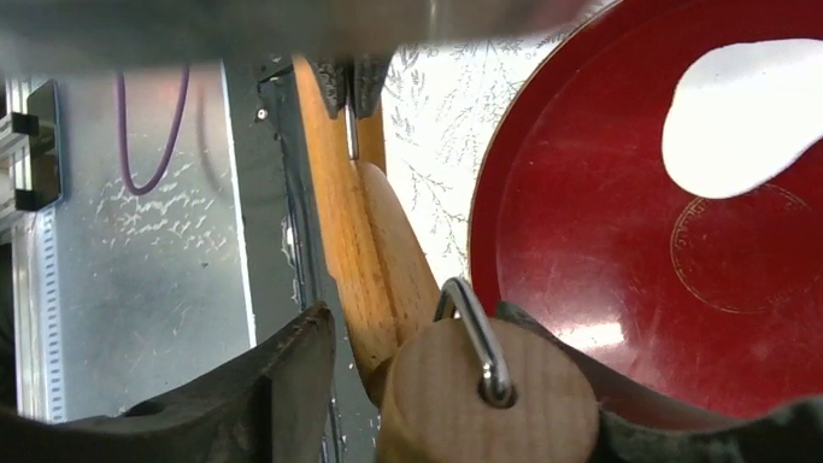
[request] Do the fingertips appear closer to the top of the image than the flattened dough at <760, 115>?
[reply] no
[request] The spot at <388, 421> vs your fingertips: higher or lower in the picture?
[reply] lower
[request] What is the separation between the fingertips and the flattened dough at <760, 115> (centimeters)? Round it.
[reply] 23 centimetres
